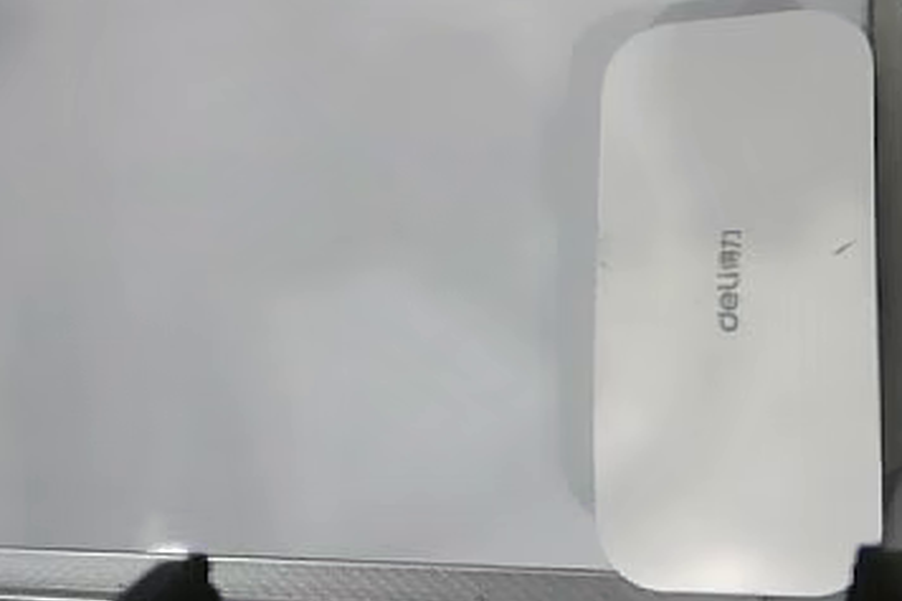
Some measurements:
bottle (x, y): Not found.
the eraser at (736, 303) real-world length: 13.3 cm.
